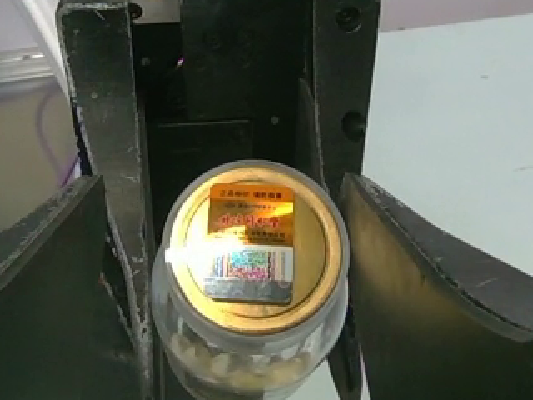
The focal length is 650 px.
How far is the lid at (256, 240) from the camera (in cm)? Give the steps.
Physical size ≈ 3.7 cm
Endpoints: (256, 162), (256, 334)
Size in the image = 334 − 162 = 172 px
Depth = focal length × physical size / size in the image = 650 × 3.7 / 172 = 14.0 cm
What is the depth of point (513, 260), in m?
0.62
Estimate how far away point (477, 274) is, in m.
0.09
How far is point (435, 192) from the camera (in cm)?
68.7
